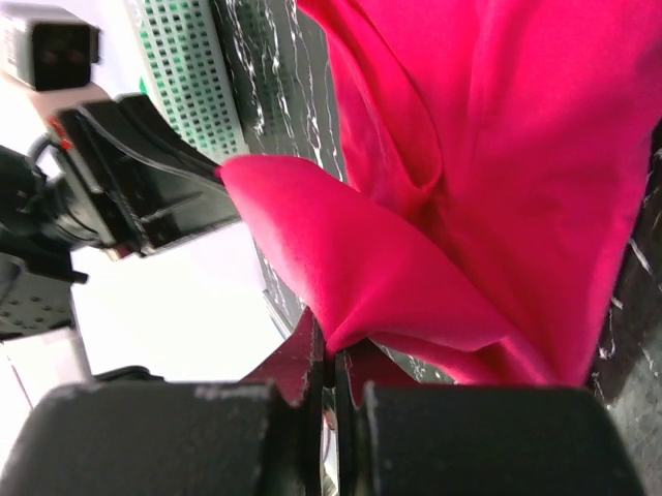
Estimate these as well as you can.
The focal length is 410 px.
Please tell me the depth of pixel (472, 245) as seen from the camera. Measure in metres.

0.200 metres

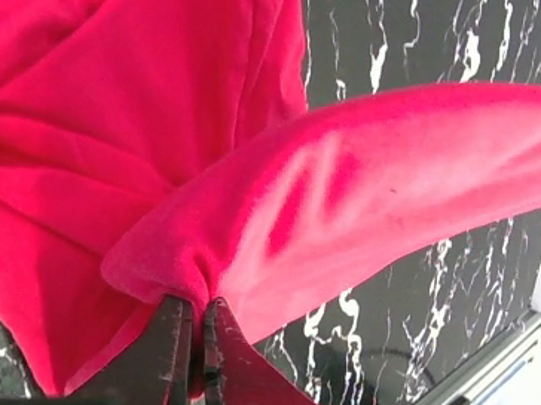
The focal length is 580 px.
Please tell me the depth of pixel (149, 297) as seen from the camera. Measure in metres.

0.146 metres

